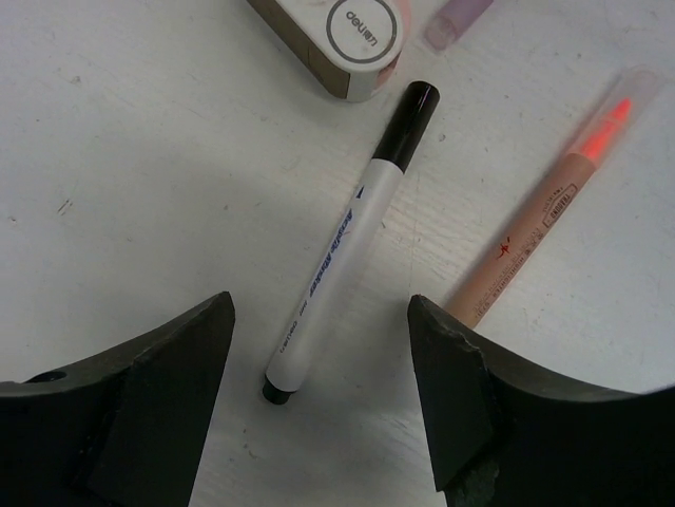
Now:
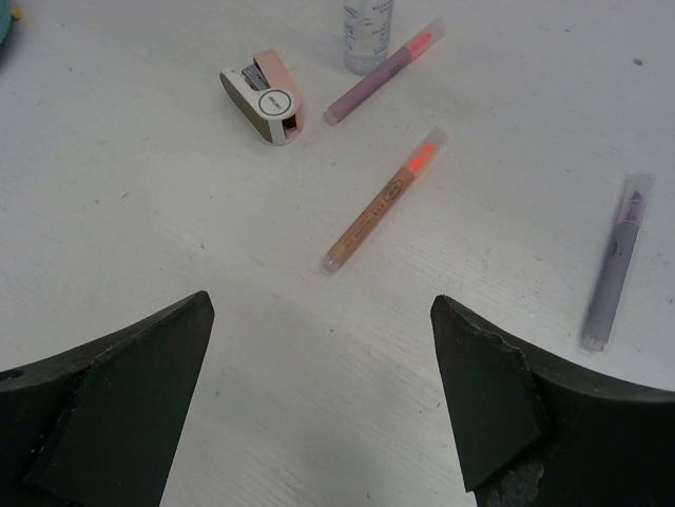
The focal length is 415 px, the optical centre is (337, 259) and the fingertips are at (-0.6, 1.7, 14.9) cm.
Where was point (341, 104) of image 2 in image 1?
[461, 4]
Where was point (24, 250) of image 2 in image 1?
out of view
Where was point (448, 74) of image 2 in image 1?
out of view
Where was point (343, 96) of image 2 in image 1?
out of view
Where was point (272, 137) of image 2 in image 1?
[348, 94]
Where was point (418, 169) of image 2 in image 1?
[600, 156]
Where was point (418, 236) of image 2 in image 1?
[583, 275]
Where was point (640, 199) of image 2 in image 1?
out of view
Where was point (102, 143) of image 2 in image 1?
out of view
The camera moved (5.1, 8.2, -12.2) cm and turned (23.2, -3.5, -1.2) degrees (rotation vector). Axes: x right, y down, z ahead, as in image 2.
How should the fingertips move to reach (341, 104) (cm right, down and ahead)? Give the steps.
Same point in image 1: (461, 4)
Lens distortion: small
Without the rotation = (461, 4) rotated by (-23.2, 3.5, 1.2) degrees = (473, 198)
Disparity in x = 473 - 341 = 132 px
Pixels from centre = 473 - 337 = 136 px
Depth = (focal length * move right - pixels from centre * move ahead) / disparity = (415 * 5.1 - 136 * (-12.2)) / 132 = (2116.5 - (-1659.2)) / 132 = 3775.7 / 132 = 28.6 cm
Right of the camera = (x - centre x) * depth / focal length = (341 - 337) * 28.6 / 415 = 0.3 cm
Down from the camera = (y - centre y) * depth / focal length = (104 - 259) * 28.6 / 415 = -10.7 cm
Offset = (right, down, depth) - fingertips = (0.3, -10.7, 28.6) - (-0.6, 1.7, 14.9) = (0.9, -12.4, 13.7) cm
Between the fingers? no
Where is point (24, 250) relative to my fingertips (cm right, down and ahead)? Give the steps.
Same point in image 1: out of view, so can't triangulate
Depth: about 26.0 cm
Right of the camera: about -19.9 cm
Down from the camera: about -0.6 cm
Offset = (right, down, depth) - fingertips = (-19.9, -0.6, 26.0) - (-0.6, 1.7, 14.9) = (-19.3, -2.3, 11.1) cm
Between the fingers? no
